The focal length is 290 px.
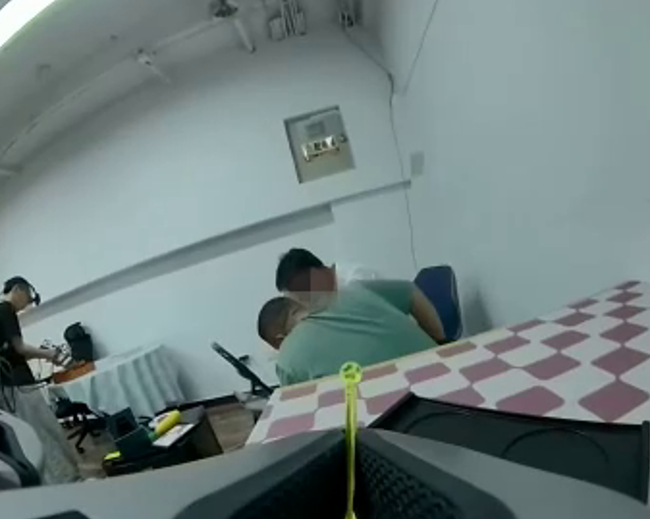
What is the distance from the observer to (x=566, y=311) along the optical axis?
55.6cm

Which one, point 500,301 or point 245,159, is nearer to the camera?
point 500,301

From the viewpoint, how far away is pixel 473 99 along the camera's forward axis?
1.185m

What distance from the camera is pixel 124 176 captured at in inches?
98.81

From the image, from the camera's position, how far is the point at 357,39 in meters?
2.323

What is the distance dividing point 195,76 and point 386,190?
2059mm

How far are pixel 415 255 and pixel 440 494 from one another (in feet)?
8.028

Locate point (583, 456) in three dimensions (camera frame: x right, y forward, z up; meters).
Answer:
(0.194, 0.142, -0.147)

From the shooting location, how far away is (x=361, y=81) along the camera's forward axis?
2.342 m

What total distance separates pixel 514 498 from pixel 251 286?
2.595m

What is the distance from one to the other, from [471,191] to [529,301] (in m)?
0.678

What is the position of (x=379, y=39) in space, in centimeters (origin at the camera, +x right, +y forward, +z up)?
(42.0, 217.7, 188.9)

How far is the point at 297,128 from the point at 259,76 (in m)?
0.631

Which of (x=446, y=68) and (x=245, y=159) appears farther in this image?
(x=245, y=159)

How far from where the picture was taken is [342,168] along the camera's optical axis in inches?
94.28

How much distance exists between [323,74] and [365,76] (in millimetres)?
367

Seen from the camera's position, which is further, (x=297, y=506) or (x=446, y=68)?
(x=446, y=68)

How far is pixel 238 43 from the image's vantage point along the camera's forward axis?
2.371 metres

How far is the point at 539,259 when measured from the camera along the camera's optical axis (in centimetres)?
101.8

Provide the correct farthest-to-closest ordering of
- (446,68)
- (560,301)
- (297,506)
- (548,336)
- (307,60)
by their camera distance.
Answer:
(307,60) > (446,68) > (560,301) > (548,336) > (297,506)

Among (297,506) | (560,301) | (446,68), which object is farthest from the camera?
(446,68)

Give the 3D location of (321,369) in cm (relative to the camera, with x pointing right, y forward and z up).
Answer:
(-1.5, 84.3, -33.2)

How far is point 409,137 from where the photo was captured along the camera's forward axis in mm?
2192
